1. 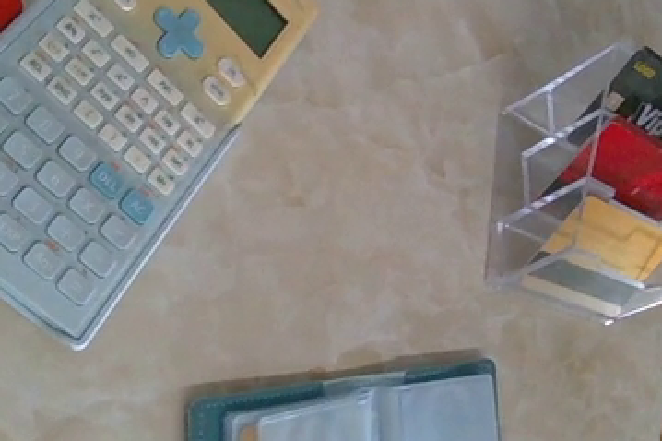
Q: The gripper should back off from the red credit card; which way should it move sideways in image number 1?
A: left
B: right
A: A: left
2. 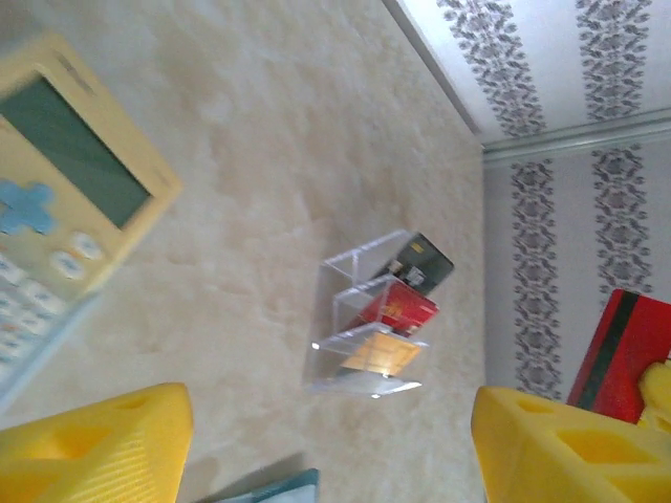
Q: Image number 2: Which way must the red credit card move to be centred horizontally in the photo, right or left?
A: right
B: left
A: B: left
